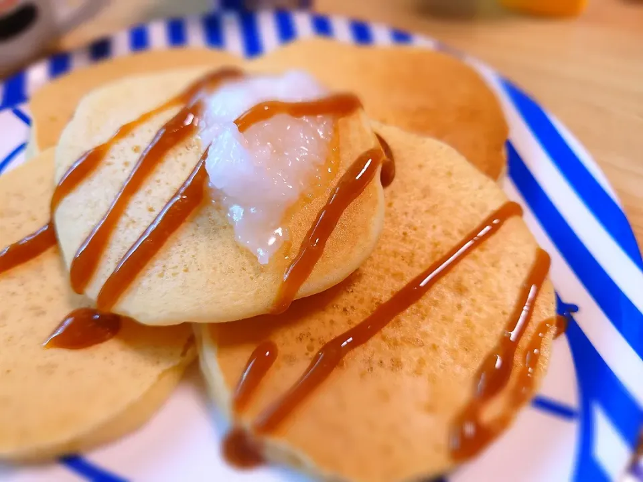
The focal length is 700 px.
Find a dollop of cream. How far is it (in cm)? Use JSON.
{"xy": [264, 156], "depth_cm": 18.1}
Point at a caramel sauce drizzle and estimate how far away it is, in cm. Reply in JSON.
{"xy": [376, 323], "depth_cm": 18.0}
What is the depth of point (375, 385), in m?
0.172
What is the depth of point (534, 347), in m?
0.181
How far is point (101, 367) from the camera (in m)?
0.176
